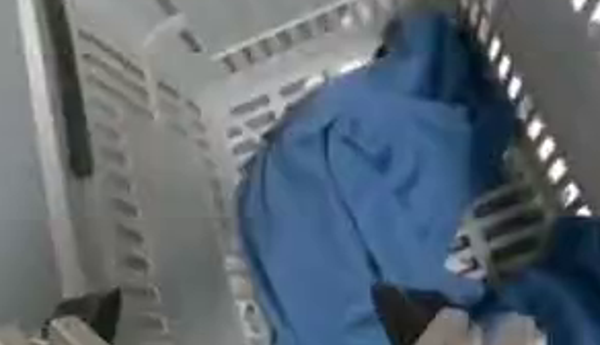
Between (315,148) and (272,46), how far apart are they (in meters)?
0.096

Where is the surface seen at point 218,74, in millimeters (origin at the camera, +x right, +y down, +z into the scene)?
(-64, -76, 522)

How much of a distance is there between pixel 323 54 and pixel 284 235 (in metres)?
0.153

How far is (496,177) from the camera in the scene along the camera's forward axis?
0.476 m

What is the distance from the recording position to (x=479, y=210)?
0.474 meters

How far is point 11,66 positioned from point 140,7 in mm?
220

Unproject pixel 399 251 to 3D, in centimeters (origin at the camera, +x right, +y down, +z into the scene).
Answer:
(6.4, 5.1, 45.7)

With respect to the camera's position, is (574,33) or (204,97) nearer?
(574,33)

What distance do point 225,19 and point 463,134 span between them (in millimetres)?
183

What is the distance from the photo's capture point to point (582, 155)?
40.2 centimetres

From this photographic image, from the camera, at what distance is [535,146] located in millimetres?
460

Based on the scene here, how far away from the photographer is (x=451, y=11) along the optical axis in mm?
517

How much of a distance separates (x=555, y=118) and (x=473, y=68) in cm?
9.1

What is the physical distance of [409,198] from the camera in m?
0.464

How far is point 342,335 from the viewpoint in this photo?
453mm

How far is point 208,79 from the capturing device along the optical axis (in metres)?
0.521

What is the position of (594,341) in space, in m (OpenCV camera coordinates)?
(0.156, 0.090, 0.385)

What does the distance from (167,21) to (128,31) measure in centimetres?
2.9

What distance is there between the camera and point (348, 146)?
470 mm
